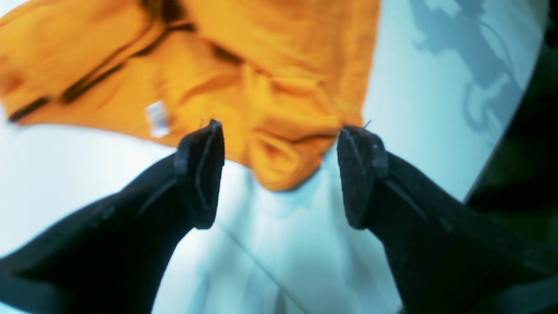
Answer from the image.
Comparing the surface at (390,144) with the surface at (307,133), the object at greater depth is the surface at (390,144).
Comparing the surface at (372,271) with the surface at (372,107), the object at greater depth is the surface at (372,107).
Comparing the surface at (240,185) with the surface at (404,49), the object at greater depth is the surface at (404,49).
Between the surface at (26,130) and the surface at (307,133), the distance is 21.8 cm.
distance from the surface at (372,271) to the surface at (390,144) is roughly 12.3 cm
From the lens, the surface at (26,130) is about 17.8 cm away.
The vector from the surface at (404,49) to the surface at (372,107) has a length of 9.1 cm.
